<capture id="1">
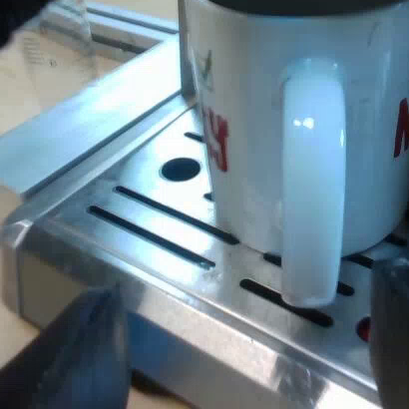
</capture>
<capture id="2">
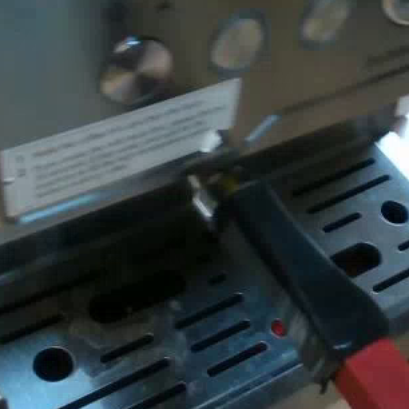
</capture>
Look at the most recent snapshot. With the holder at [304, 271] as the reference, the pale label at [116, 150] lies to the left in the picture.
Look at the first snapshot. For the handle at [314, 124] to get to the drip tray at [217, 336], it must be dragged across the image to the left.
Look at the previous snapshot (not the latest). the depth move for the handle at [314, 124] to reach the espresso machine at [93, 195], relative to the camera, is farther
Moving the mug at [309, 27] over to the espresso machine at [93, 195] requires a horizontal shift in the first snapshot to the left.
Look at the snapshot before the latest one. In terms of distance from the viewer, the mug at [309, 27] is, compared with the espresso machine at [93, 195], closer.
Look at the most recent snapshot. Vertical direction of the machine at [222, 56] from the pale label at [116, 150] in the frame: up
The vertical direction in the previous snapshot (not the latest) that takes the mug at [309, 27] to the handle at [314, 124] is down.
